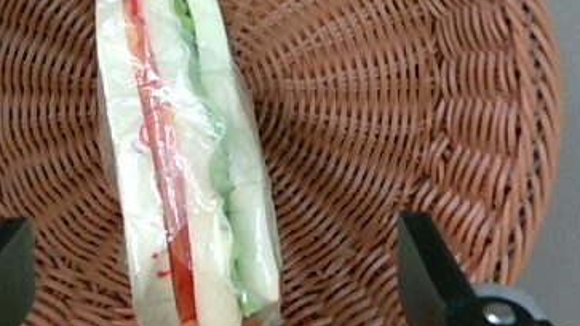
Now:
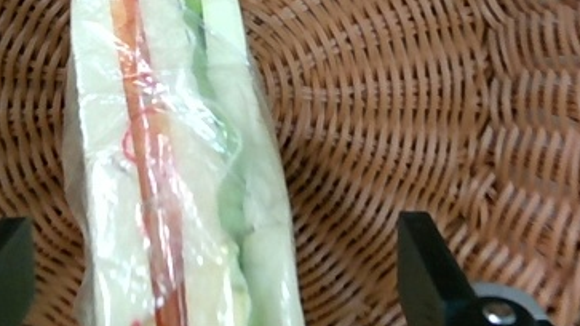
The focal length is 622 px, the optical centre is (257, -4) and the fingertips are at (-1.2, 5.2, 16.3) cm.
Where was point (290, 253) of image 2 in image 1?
[262, 203]
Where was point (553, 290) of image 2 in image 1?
[490, 225]
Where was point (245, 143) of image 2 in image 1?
[228, 126]
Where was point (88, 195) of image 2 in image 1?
[117, 171]
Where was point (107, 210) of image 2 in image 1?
[131, 180]
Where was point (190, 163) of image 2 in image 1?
[188, 143]
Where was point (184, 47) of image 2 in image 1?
[181, 58]
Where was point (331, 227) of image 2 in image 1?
[319, 189]
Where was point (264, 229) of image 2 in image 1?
[242, 187]
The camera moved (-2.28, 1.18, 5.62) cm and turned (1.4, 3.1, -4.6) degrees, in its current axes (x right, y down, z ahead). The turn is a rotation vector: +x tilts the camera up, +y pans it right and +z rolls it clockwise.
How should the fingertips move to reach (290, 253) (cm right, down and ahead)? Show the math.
Match in image 1: (262, 203)
Lens distortion: small
Corrected for the turn = (262, 203) rotated by (-1.4, -3.1, 4.6) degrees = (211, 219)
Disparity in x = 211 - 290 = -79 px
Pixels from centre = 211 - 257 = -46 px
Depth = (focal length * move right - pixels from centre * move ahead) / disparity = (622 * (-2.28) - (-46) * 5.62) / (-79) = (-1418.16 - (-258.52)) / (-79) = -1159.64 / (-79) = 14.7 cm
Right of the camera = (x - centre x) * depth / focal length = (290 - 257) * 14.7 / 622 = 0.8 cm
Down from the camera = (y - centre y) * depth / focal length = (253 - (-4)) * 14.7 / 622 = 6.1 cm
Offset = (right, down, depth) - fingertips = (0.8, 6.1, 14.7) - (-1.2, 5.2, 16.3) = (2.0, 0.9, -1.6) cm
Between the fingers? yes
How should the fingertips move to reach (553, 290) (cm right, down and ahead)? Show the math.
Match in image 1: (490, 225)
Lens distortion: small
Corrected for the turn = (490, 225) rotated by (-1.4, -3.1, 4.6) degrees = (435, 255)
Disparity in x = 435 - 553 = -118 px
Pixels from centre = 435 - 257 = 178 px
Depth = (focal length * move right - pixels from centre * move ahead) / disparity = (622 * (-2.28) - 178 * 5.62) / (-118) = (-1418.16 - 1000.36) / (-118) = -2418.52 / (-118) = 20.5 cm
Right of the camera: about 9.9 cm
Down from the camera: about 9.8 cm
Offset = (right, down, depth) - fingertips = (9.9, 9.8, 20.5) - (-1.2, 5.2, 16.3) = (11.1, 4.6, 4.2) cm
Between the fingers? no
